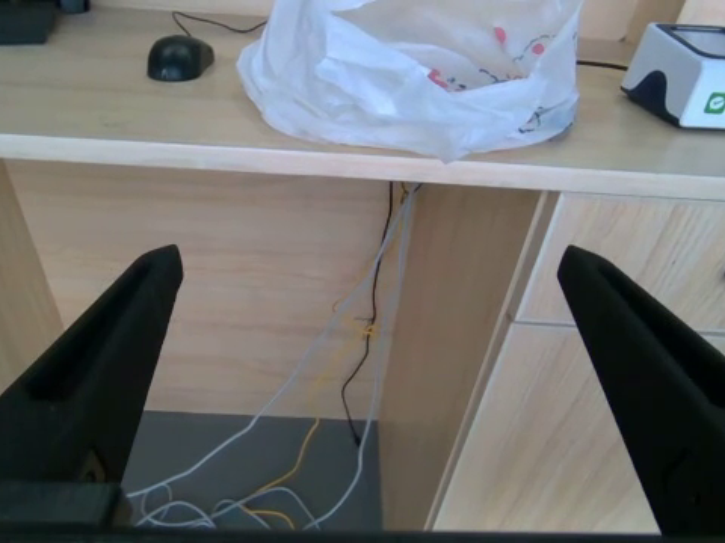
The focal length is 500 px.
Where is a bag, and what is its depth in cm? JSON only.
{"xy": [416, 68], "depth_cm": 26.7}
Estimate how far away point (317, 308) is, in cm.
107.2
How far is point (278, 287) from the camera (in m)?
1.041
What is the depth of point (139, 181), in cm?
90.2
